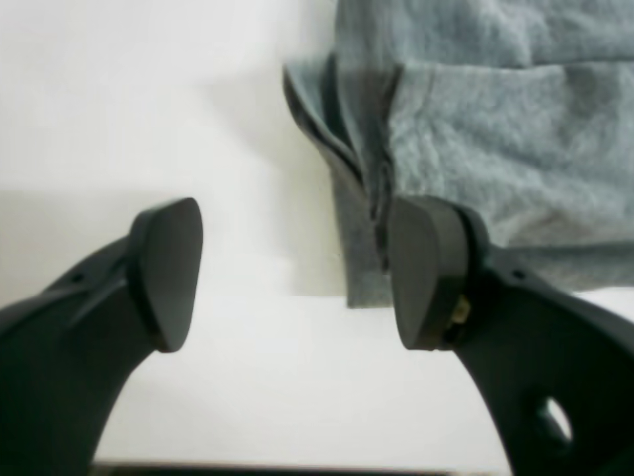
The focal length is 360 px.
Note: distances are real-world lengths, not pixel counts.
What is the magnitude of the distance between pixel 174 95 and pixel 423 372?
20.8 centimetres

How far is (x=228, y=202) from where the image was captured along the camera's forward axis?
200 mm

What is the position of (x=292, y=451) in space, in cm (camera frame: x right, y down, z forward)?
(-1.5, 12.8, 21.2)

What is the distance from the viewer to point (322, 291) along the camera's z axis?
0.201 m

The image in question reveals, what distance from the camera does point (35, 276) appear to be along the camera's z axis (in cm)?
21.6

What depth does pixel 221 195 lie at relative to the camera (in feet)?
0.657

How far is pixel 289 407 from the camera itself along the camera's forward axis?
20.9cm

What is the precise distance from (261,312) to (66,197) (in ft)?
0.446

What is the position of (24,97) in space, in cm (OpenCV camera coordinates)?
(-17.3, -8.3, 20.6)

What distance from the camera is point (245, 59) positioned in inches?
7.50

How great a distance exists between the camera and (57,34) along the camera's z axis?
0.200 meters

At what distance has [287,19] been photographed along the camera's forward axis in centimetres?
18.6

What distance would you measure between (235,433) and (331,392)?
6.4 centimetres

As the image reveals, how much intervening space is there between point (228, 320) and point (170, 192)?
0.081m

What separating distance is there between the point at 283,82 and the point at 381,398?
0.182 meters

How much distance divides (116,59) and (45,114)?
55 mm

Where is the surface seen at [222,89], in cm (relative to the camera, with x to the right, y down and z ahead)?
(-5.1, -8.0, 19.3)

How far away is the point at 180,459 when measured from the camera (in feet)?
0.714
